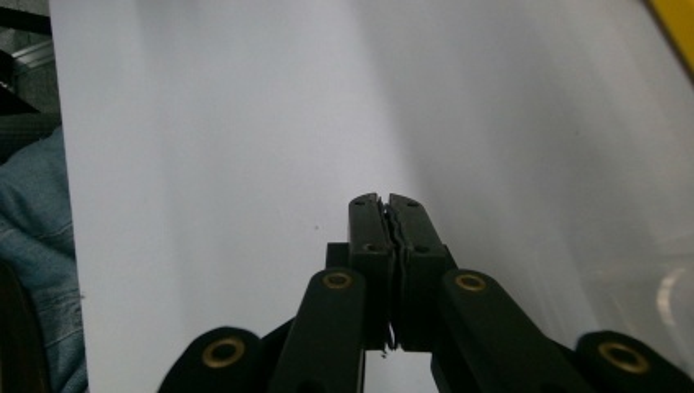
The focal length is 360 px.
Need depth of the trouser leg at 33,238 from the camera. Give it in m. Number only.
0.276
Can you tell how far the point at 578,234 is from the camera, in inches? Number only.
5.9
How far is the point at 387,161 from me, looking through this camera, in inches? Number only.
6.8
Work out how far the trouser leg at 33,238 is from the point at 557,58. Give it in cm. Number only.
37.5
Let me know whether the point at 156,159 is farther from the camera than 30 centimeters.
nope
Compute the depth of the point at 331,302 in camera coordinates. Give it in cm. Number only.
6.4
